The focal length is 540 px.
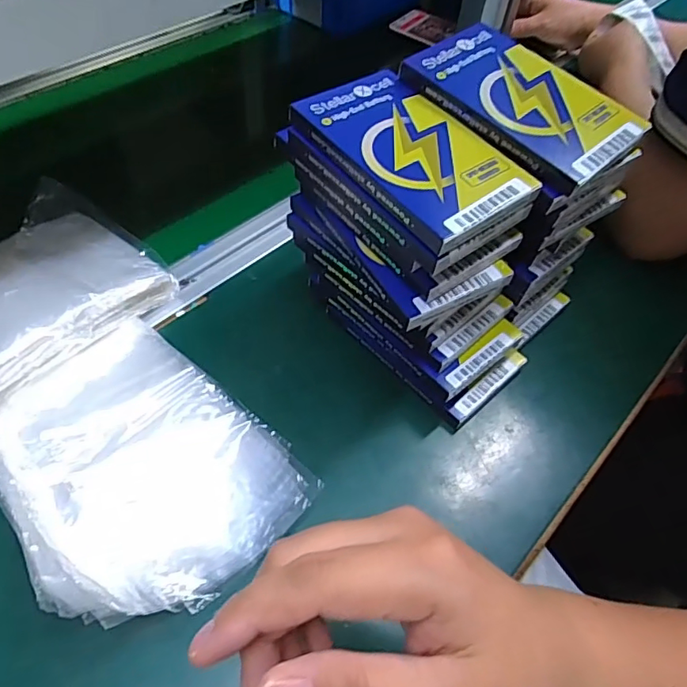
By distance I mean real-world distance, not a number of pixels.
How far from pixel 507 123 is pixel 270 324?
8.49 inches

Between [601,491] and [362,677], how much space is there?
2.059 ft

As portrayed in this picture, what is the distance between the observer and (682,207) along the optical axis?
0.385 meters

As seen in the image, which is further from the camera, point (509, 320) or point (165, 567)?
point (509, 320)

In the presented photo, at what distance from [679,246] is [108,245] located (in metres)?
0.455

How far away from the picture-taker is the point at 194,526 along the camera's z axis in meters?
0.309

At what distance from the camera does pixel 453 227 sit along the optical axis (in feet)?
0.901

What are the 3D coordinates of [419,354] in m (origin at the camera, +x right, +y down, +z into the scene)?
(0.050, 0.008, 0.357)

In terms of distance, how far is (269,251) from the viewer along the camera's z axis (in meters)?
0.454

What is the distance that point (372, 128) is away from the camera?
1.026 ft

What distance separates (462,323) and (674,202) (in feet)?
0.613

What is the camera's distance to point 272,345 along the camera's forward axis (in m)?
0.406

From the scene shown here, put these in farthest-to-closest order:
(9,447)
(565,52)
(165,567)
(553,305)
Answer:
(565,52) → (553,305) → (9,447) → (165,567)

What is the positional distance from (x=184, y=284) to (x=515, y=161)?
0.877 feet

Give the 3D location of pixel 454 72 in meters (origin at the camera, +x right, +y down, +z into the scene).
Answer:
(0.067, -0.164, 0.328)

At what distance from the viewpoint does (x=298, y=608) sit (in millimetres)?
164

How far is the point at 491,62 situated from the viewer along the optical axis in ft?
1.101

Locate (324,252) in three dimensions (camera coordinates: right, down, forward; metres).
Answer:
(-0.013, -0.063, 0.373)

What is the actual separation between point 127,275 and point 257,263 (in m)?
0.104

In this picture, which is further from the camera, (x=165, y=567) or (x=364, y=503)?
(x=364, y=503)

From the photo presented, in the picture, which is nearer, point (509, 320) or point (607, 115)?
point (607, 115)

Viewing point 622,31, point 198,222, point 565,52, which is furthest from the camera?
point 565,52

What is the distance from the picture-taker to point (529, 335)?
41.7 centimetres
